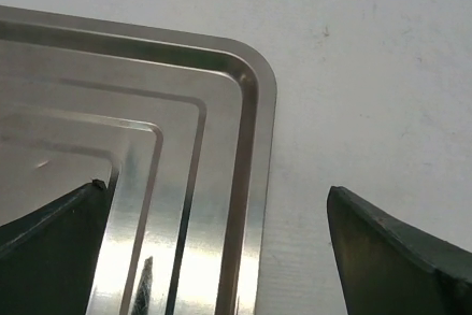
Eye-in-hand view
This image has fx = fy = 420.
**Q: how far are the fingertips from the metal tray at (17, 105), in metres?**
0.167

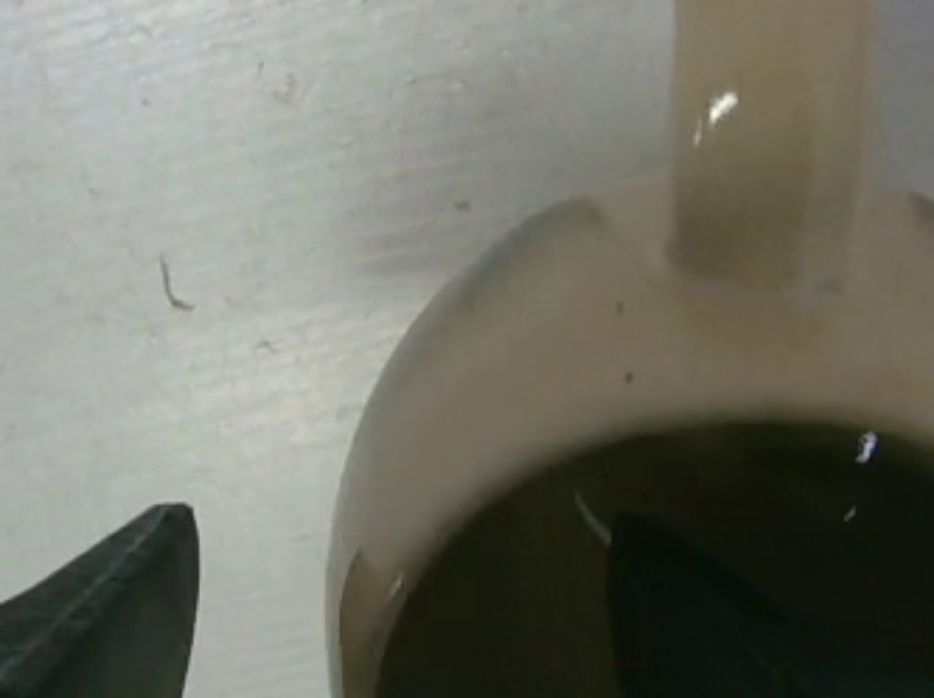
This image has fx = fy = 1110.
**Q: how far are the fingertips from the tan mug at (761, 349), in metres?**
0.068

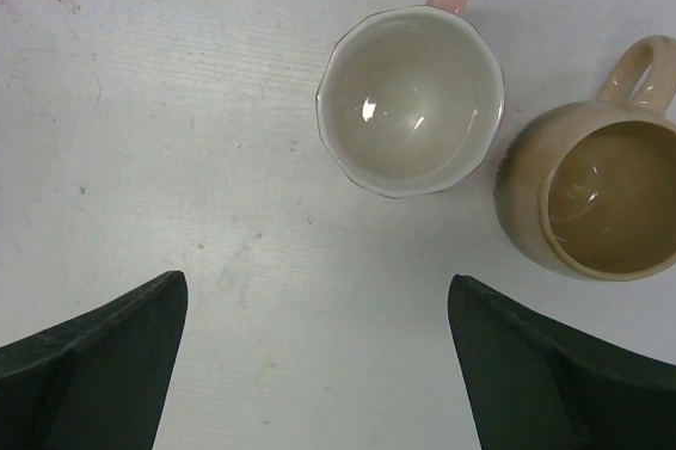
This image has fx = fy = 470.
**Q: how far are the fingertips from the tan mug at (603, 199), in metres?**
0.243

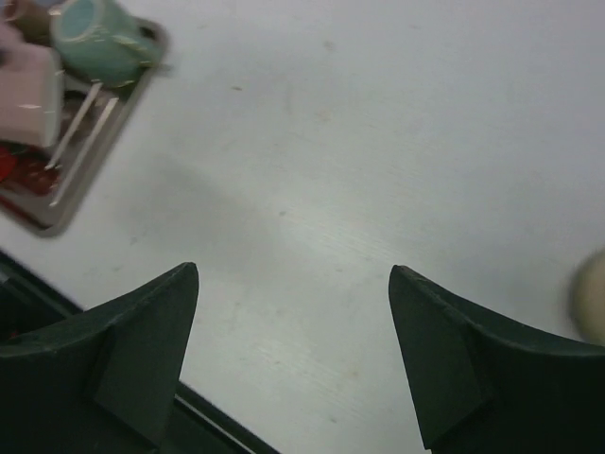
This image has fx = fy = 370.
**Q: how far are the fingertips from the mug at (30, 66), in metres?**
0.288

